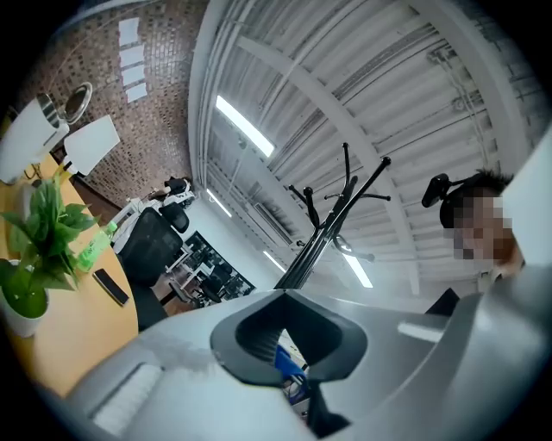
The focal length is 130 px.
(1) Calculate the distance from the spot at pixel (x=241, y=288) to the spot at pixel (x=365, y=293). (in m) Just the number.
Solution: 4.43
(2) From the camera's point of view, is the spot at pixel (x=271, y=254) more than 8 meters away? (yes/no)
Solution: No
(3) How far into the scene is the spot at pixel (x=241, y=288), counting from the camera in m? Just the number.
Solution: 4.90
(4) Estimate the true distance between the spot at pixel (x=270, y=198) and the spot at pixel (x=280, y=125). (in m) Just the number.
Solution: 1.68
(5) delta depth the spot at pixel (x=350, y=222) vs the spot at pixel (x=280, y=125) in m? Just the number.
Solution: 0.49
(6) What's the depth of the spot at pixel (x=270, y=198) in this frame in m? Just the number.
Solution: 3.10
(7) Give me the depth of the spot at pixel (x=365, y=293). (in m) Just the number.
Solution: 2.82
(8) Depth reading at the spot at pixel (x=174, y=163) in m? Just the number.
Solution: 2.68
